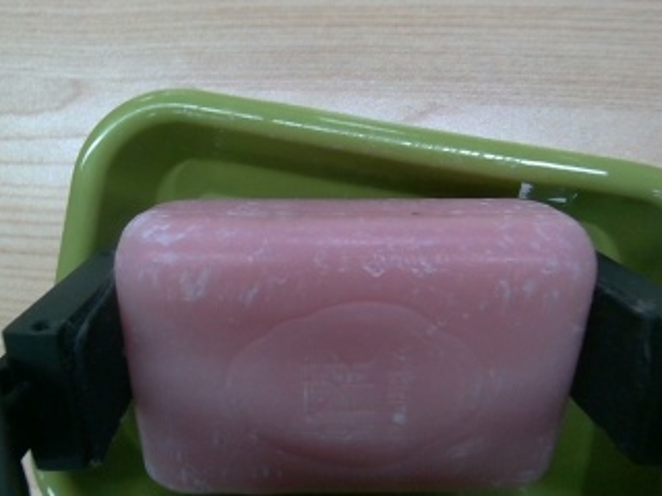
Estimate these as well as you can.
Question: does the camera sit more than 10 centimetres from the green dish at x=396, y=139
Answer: no

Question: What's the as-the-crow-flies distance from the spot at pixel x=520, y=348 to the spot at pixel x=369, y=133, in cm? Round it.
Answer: The straight-line distance between the spot at pixel x=520, y=348 and the spot at pixel x=369, y=133 is 4 centimetres.

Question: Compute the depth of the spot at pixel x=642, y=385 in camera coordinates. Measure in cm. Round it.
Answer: The distance from the camera to the spot at pixel x=642, y=385 is 7 centimetres.

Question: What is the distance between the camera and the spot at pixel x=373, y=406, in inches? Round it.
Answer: The distance from the camera to the spot at pixel x=373, y=406 is 3 inches.

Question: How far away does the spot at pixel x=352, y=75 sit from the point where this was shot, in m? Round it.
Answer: The spot at pixel x=352, y=75 has a depth from the camera of 0.12 metres.

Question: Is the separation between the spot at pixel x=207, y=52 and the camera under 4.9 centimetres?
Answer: no

